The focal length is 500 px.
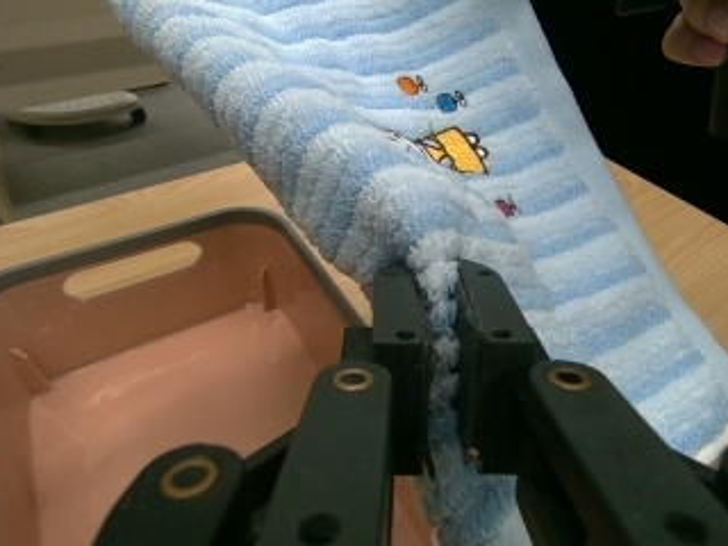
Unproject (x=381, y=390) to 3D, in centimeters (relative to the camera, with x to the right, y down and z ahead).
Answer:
(0.2, 1.6, 6.8)

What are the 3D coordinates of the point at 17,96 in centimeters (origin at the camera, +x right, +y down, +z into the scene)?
(-82.6, -42.1, 120.1)

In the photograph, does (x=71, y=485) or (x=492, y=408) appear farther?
(x=71, y=485)

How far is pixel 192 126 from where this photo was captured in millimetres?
1806

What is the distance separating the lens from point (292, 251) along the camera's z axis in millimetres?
323

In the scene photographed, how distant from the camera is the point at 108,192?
1500 mm

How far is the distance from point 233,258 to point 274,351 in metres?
0.072

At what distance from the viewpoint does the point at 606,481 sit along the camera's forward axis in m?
0.051

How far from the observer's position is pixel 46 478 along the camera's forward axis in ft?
0.937

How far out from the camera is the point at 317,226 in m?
0.130

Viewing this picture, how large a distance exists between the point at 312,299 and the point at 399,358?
238mm

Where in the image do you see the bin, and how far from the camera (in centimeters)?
(128, 376), 33.8 centimeters

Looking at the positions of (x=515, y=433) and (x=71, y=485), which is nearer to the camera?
(x=515, y=433)

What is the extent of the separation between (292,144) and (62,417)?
0.287m

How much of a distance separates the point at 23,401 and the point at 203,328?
11.5cm

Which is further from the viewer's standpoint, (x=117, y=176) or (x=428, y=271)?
(x=117, y=176)

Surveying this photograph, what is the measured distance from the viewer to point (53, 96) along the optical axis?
124.3 cm

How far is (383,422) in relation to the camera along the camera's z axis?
0.201 feet
